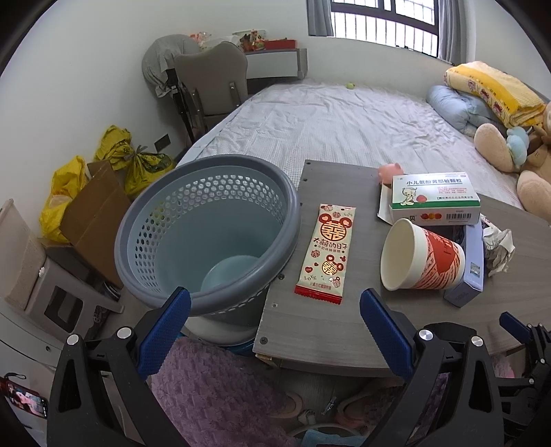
The table seen at (327, 330) and the point at (251, 71) sit about 152 cm from each other.
In camera coordinates, the table seen at (327, 330) has a depth of 18 cm.
Between the point at (234, 143) and the point at (251, 71), the lens is nearest to the point at (234, 143).
The camera sees the point at (237, 182) at a depth of 37 cm.
The picture puts the point at (95, 214) at a depth of 68 cm.
Between the point at (344, 340) and the point at (144, 177), the object deeper in the scene is the point at (144, 177).
The Euclidean distance from the point at (234, 143) to the point at (144, 177) measures 80 cm.
